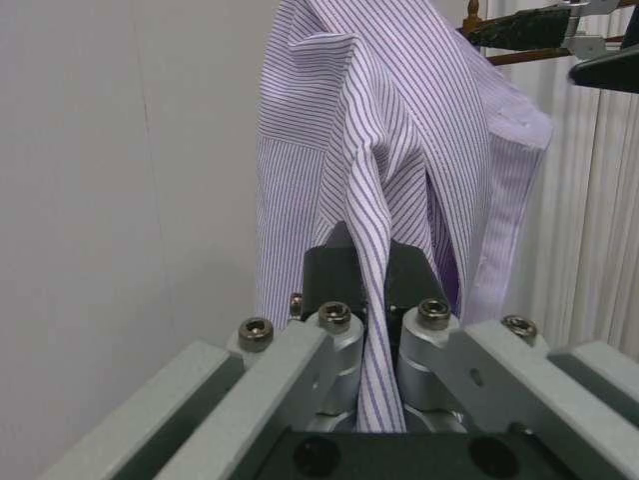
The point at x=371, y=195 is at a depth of 15.8cm.
